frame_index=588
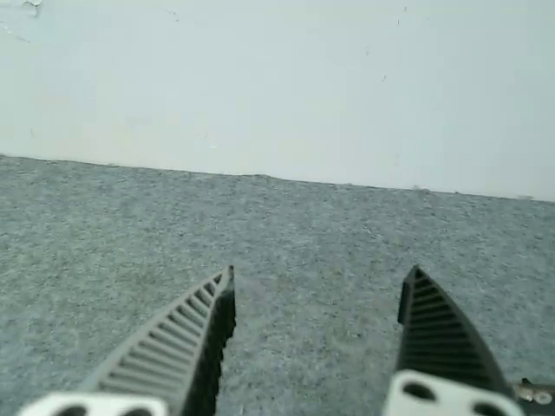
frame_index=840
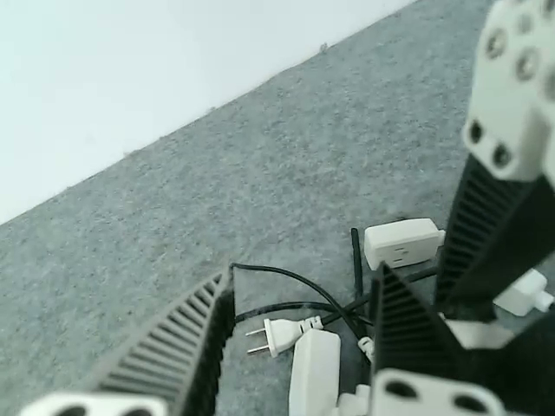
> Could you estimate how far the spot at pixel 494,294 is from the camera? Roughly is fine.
11 cm
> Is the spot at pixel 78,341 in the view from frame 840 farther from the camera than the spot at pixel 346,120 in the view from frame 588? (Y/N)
N
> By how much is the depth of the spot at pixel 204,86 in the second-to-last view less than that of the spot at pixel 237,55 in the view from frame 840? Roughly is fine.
7 cm
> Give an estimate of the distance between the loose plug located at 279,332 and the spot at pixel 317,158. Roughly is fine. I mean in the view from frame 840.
15 cm
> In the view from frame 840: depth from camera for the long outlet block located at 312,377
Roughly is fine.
20 cm
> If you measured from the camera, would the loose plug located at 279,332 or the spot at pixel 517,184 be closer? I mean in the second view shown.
the spot at pixel 517,184
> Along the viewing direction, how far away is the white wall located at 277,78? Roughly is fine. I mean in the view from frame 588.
35 cm
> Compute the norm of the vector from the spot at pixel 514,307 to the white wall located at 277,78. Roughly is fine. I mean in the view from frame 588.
26 cm
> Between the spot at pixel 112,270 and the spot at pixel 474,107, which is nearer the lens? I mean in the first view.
the spot at pixel 112,270
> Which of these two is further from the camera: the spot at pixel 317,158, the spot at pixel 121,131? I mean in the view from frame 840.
the spot at pixel 121,131
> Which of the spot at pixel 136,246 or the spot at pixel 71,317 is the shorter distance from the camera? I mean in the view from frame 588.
the spot at pixel 71,317
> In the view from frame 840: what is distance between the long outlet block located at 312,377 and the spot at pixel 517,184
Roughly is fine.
15 cm
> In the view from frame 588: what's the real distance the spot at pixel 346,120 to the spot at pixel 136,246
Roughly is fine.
22 cm
